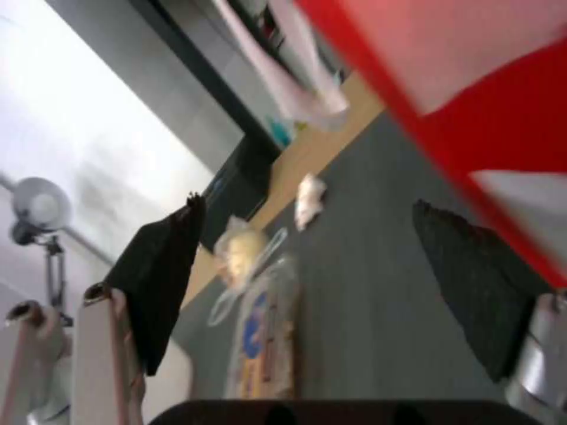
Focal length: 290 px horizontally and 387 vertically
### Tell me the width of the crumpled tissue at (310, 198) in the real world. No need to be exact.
About 0.04 metres

